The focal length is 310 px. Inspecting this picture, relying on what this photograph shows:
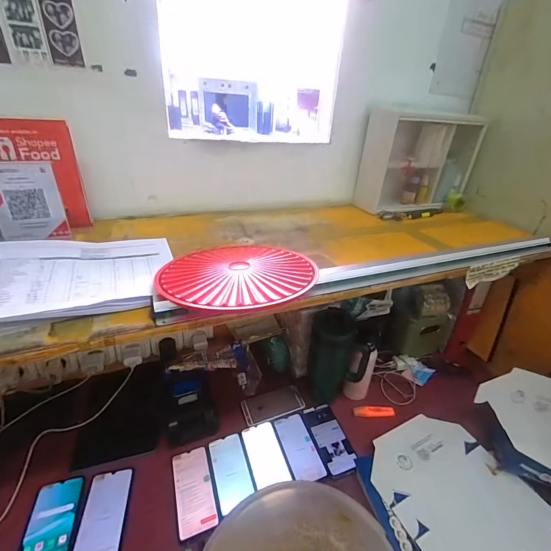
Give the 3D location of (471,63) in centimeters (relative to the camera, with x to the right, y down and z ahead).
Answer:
(58.1, -62.8, 86.4)

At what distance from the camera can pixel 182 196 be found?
30.14 inches

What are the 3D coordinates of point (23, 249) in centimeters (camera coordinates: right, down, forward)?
(-39.8, -4.3, 51.4)

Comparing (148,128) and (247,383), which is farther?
(247,383)

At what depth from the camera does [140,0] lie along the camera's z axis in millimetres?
579

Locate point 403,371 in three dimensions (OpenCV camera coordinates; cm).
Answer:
(38.5, 28.5, 92.1)

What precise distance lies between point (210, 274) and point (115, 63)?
47.9 cm

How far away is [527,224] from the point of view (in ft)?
3.28

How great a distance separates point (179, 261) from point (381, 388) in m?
0.67

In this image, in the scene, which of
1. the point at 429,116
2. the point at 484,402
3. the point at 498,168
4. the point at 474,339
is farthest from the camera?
the point at 498,168

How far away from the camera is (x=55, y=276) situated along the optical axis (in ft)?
1.57

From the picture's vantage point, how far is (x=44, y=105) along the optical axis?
59.8cm

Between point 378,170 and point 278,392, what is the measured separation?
26.50 inches

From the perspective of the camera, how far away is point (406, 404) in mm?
842

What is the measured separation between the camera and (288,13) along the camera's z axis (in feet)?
2.37

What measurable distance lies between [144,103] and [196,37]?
233mm

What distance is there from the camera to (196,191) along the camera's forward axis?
77.1cm

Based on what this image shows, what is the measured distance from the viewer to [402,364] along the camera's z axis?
3.042ft

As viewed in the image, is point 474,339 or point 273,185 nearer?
point 273,185

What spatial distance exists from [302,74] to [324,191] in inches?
11.98

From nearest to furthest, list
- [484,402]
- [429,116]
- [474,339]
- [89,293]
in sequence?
[89,293], [484,402], [429,116], [474,339]

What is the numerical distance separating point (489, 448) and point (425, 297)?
1.271 ft

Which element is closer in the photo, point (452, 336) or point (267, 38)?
point (267, 38)
